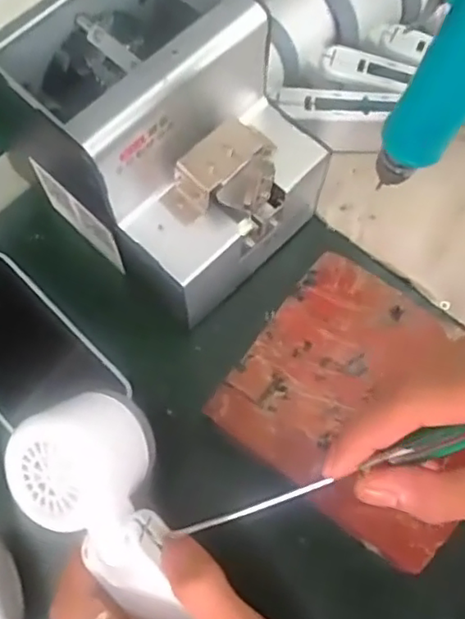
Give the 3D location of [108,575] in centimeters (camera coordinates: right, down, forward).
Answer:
(-6.1, 13.1, 30.0)

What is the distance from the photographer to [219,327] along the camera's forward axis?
41.3 centimetres

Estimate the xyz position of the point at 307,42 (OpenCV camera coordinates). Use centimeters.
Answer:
(5.3, -19.1, 45.6)

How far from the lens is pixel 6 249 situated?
0.43 m

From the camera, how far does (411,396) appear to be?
255mm

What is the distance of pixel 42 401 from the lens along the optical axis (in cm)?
38.9

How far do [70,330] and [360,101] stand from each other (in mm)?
246

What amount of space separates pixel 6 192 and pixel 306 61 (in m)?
0.23

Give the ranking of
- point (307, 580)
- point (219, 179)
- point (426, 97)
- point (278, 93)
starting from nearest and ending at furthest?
point (426, 97) → point (219, 179) → point (307, 580) → point (278, 93)

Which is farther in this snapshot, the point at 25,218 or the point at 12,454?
the point at 25,218

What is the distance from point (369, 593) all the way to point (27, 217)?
13.08 inches

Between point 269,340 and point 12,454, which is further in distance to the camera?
point 269,340

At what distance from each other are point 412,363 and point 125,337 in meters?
0.18

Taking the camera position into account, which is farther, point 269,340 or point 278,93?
point 278,93

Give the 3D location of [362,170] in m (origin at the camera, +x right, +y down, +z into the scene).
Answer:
(0.093, -0.100, 0.457)

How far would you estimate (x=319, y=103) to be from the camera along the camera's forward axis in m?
0.42

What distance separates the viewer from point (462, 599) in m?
0.37

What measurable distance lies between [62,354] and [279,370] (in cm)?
14.1

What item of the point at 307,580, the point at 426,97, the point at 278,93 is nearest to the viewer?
the point at 426,97

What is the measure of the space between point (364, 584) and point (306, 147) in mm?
263

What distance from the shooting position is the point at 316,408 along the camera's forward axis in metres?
0.35

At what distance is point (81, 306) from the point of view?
0.41 m

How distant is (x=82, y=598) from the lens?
0.29 metres
